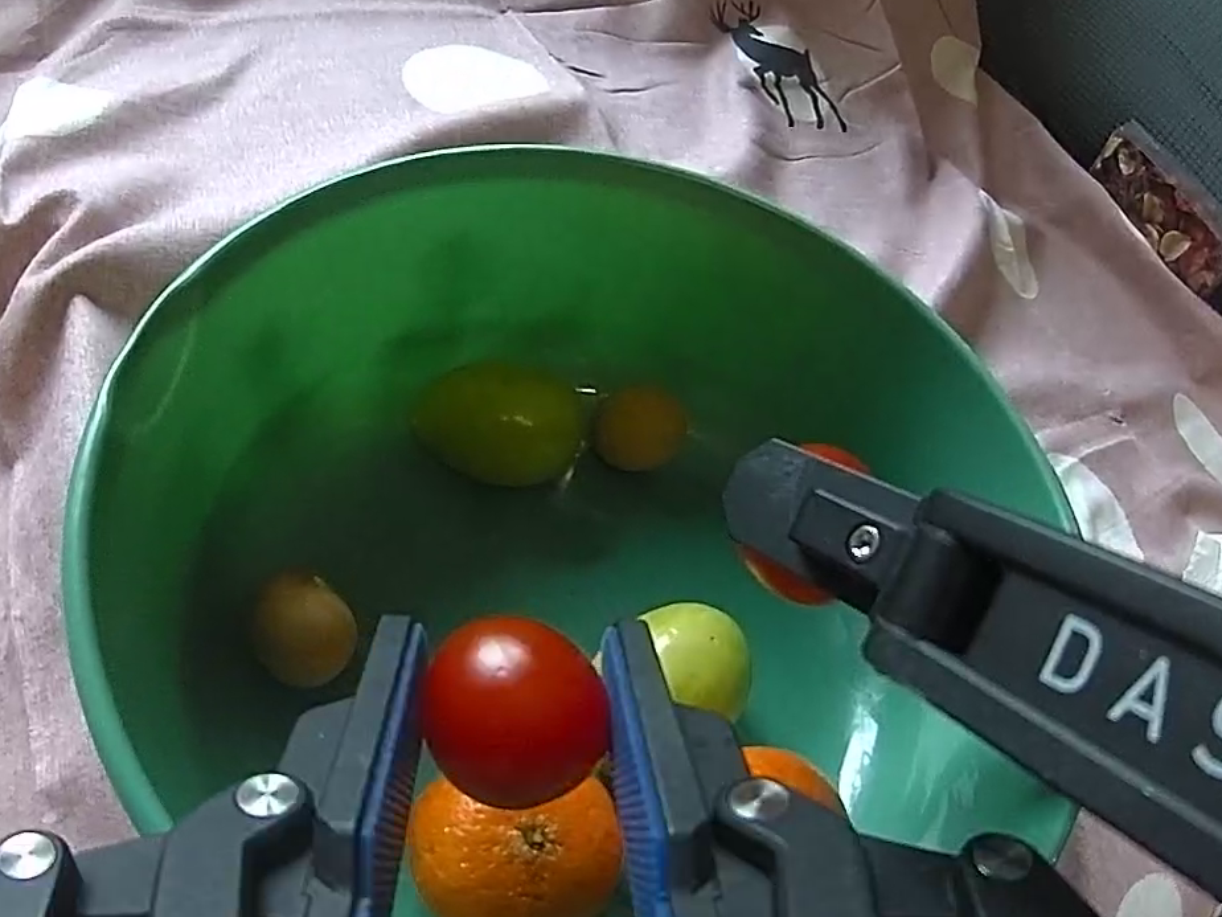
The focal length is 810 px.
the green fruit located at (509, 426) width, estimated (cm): 3.1
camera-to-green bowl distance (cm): 18.4
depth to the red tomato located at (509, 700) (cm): 10.2
